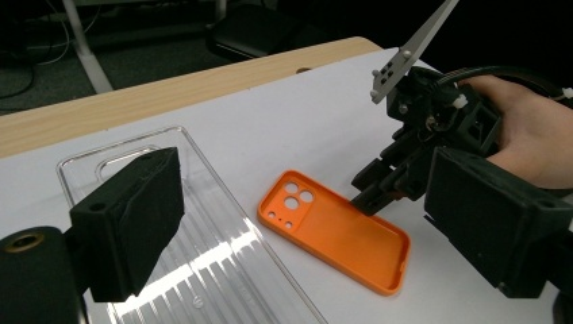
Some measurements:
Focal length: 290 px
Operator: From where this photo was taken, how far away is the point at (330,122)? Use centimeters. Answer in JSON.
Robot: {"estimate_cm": 42.6}
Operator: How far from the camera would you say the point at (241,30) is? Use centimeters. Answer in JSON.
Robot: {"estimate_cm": 102.0}
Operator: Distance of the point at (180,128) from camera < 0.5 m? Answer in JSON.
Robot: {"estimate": true}
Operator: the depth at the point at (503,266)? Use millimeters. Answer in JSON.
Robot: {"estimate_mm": 68}
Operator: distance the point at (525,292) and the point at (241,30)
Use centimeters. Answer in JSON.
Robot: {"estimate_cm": 109.3}
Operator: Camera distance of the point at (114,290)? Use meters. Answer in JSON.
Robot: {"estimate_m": 0.067}
